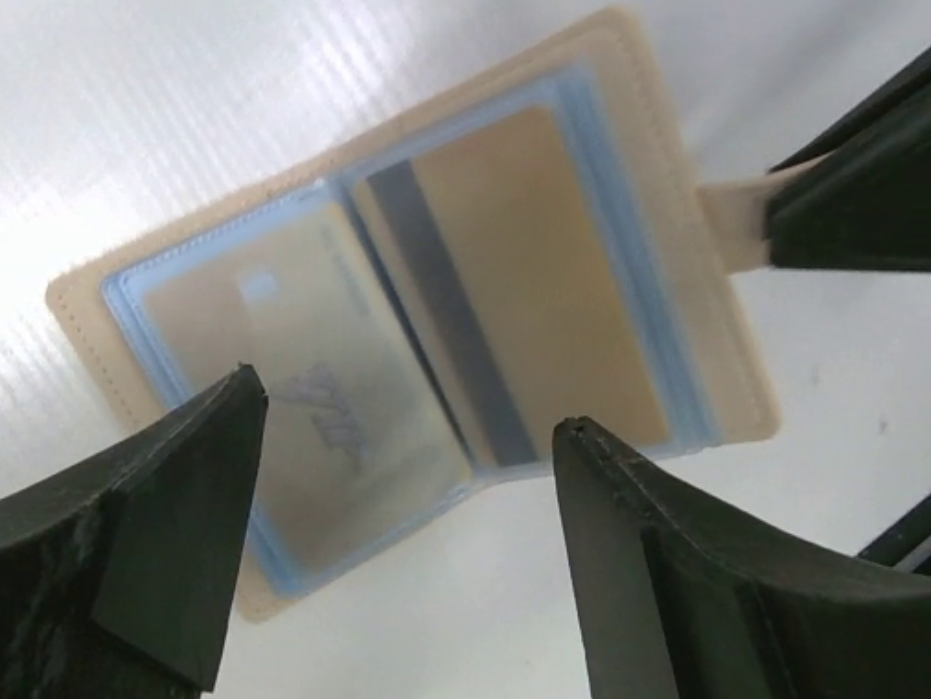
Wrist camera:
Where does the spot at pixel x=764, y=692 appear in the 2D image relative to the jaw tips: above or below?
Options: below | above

below

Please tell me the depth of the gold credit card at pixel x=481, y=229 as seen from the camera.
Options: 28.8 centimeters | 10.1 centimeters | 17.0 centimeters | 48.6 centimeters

17.0 centimeters

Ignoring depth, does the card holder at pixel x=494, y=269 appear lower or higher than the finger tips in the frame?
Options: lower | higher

higher

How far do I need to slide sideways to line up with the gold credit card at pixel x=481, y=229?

1.7 centimeters right

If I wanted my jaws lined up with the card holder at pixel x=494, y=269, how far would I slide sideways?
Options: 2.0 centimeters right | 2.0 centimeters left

2.0 centimeters right

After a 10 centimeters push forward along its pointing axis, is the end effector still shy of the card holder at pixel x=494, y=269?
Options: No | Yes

No

